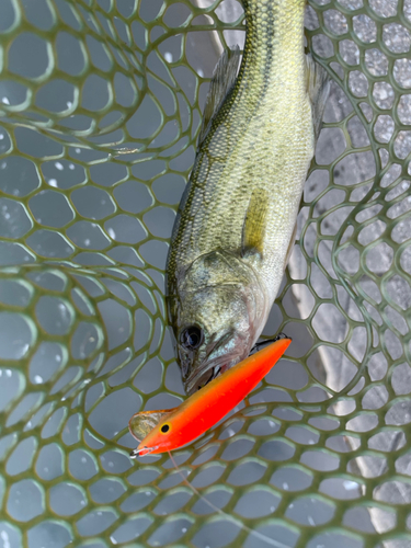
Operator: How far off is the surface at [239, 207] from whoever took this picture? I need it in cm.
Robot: Roughly 32.1 centimetres
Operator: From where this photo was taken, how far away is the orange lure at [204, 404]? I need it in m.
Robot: Roughly 0.281 metres
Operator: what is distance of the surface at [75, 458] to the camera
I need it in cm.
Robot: Roughly 29.9 centimetres
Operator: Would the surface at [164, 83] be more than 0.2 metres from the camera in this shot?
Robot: Yep
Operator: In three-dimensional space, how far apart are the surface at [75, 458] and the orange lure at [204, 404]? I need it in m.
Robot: Roughly 0.070 metres
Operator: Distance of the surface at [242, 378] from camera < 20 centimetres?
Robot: Nope
